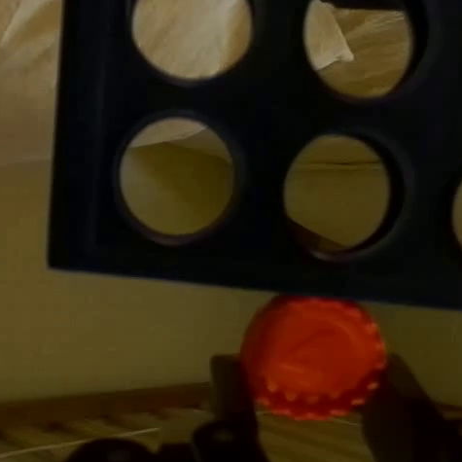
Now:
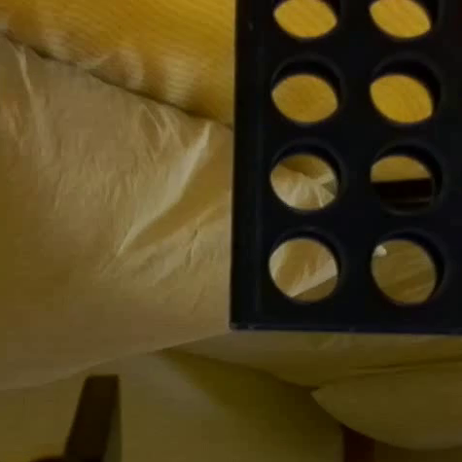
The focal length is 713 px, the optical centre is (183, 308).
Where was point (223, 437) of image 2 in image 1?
[164, 222]
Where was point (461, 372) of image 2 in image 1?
hidden
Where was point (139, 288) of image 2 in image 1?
[33, 89]
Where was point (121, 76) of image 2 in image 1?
out of view
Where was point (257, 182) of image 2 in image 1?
[103, 21]
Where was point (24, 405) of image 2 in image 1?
out of view
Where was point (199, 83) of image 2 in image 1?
out of view
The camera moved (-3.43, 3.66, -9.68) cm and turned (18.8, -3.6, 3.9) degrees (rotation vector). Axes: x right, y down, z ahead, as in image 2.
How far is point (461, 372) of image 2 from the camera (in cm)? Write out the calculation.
Match in image 1: hidden, so can't triangulate
Depth ≈ 155.6 cm
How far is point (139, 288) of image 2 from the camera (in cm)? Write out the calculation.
Match in image 1: (33, 89)
Lens distortion: small
Corrected for the turn = (33, 89) rotated by (-18.8, 3.6, -3.9) degrees = (79, 339)
Disparity in x = 79 - 139 = -60 px
Pixels from centre = 79 - 183 = -104 px
Depth = (focal length · move right - pixels from centre · move ahead) / disparity = (713 · (-3.43) - (-104) · (-9.68)) / (-60) = (-2445.59 - 1006.72) / (-60) = -3452.31 / (-60) = 57.5 cm
